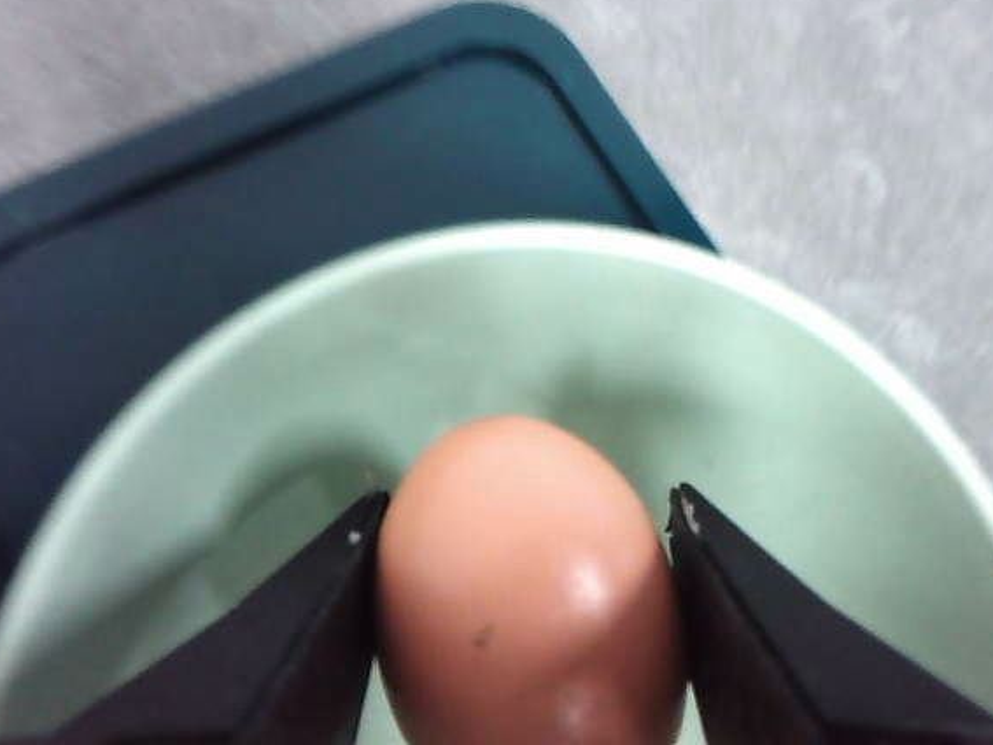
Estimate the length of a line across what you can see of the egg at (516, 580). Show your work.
Actual size ≈ 4.0 cm
Edges: (377, 580), (671, 580)
Apparent size = 671 - 377 = 294 px
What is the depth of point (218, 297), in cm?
16.6
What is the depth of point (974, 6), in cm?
22.2
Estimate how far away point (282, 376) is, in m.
0.115
